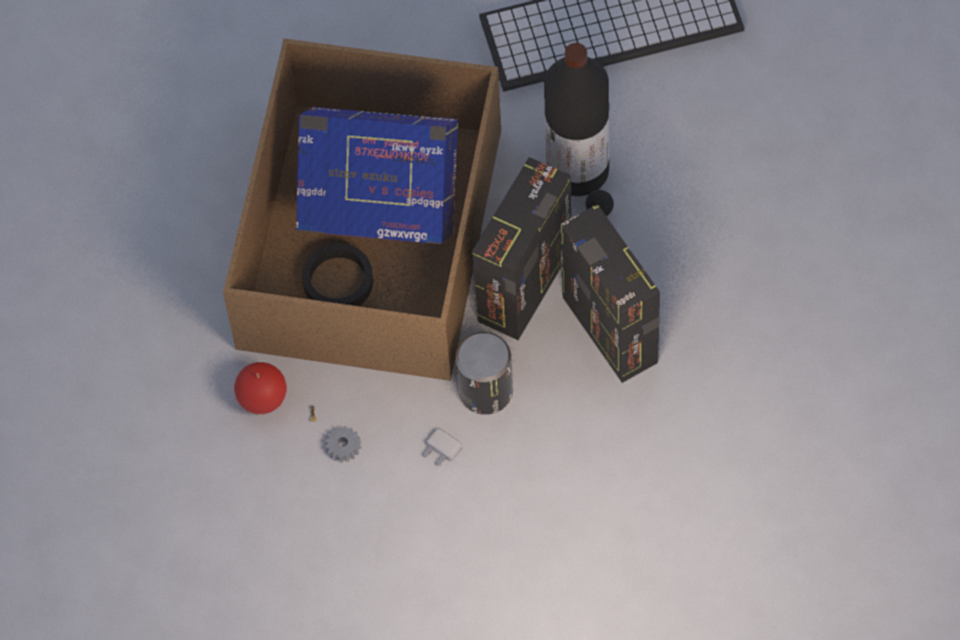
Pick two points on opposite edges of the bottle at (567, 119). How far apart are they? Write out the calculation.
Real size ≈ 8.5 cm
Endpoints: (545, 119), (608, 119)
Size in pixels = 608 - 545 = 63 px
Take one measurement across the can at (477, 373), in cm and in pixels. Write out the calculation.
Real size ≈ 7.2 cm
Endpoints: (457, 375), (511, 371)
Size in pixels = sqrt((511 - 457)^2 + (375 - 371)^2) = 54 px
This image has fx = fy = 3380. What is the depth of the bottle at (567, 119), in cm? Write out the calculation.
Distance = focal length * real size / size in pixels = 3380 * 8.5 / 63 = 456.0 cm
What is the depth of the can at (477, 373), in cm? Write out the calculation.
Distance = focal length * real size / size in pixels = 3380 * 7.2 / 54 = 450.7 cm
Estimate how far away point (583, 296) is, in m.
4.545
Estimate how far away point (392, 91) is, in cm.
472.4
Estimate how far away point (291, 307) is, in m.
4.488
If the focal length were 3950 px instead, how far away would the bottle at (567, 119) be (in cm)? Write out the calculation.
Distance = focal length * real size / size in pixels = 3950 * 8.5 / 63 = 532.9 cm
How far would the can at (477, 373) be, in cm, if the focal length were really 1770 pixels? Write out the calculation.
Distance = focal length * real size / size in pixels = 1770 * 7.2 / 54 = 236.0 cm
